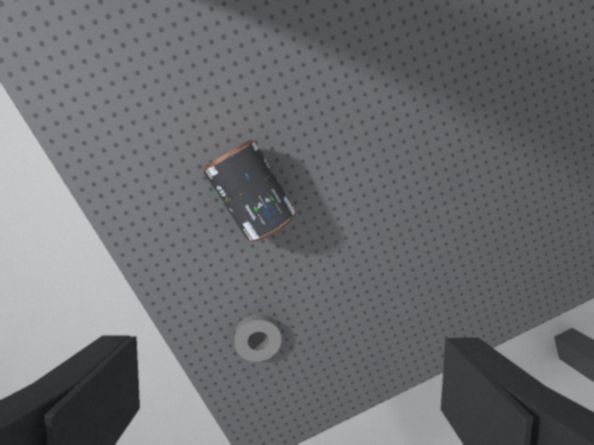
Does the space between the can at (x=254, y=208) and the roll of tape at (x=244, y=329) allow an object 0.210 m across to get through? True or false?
False.

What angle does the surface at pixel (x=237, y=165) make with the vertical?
About 83°.

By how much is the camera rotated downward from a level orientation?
About 74°.

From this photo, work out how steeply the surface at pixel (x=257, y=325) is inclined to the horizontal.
About 1°.

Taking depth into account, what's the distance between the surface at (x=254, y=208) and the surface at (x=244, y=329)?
About 0.200 m.

